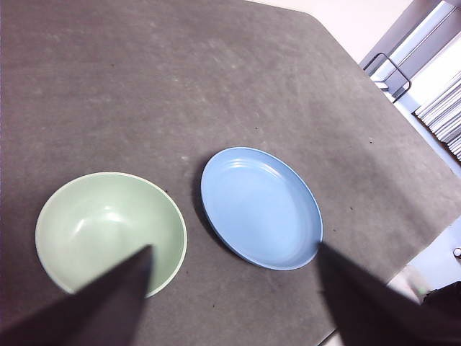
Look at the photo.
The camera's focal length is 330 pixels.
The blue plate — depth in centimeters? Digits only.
48.5
